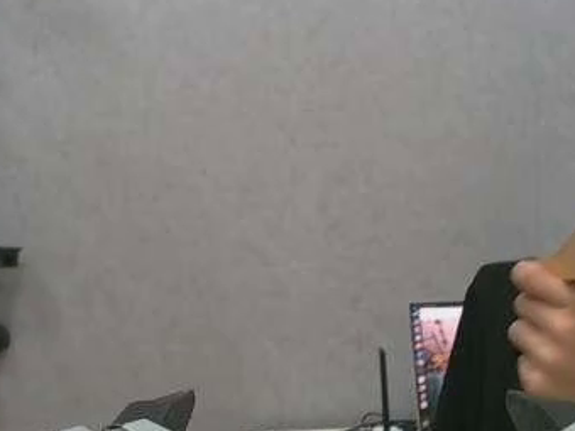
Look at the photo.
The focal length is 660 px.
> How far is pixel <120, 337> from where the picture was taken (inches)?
Approximately 53.2 in.
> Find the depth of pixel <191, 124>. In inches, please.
Approximately 53.9 in.
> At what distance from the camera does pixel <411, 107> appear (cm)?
Approximately 136.5 cm.
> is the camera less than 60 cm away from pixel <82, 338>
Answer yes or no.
No.
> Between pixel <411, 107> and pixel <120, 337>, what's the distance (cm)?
Approximately 75.6 cm.
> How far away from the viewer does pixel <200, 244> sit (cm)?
Approximately 135.8 cm.
